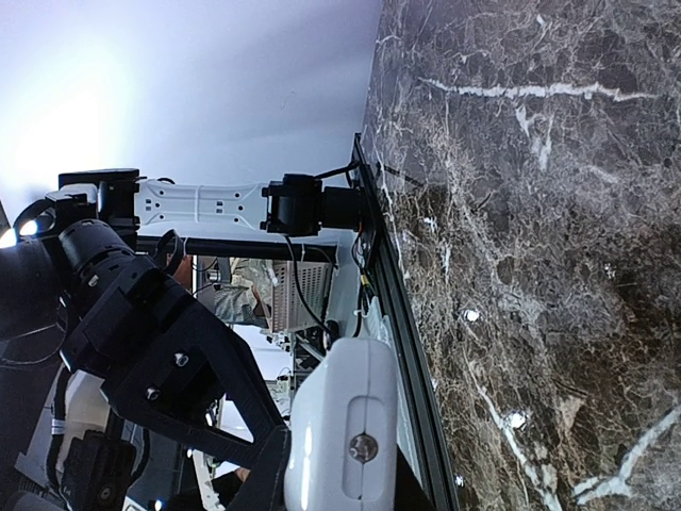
How far would I have to move to get from the spot at pixel (615, 362) to the spot at pixel (190, 430) in a straight line? Give it in meters.
Answer: 0.176 m
The spot at pixel (647, 270) from the spot at pixel (398, 244), distance? Give it in meters.
Answer: 0.298 m
Which one is closer up, the spot at pixel (445, 467) or the spot at pixel (566, 299)?
Answer: the spot at pixel (566, 299)
Which is the far one, the spot at pixel (398, 244) or the spot at pixel (366, 138)?
Answer: the spot at pixel (366, 138)
depth of the spot at pixel (615, 362)
Give it in meters.
Answer: 0.101 m
Could you estimate how far the spot at pixel (190, 430) is from the camera? Give it in meters.
Answer: 0.143 m
How far into the scene is the spot at pixel (647, 270), counting from the camera? Give it in meters.
Answer: 0.091 m
Distance, the spot at pixel (566, 299) to the spot at pixel (445, 467)? Give it in meters.
Answer: 0.164 m
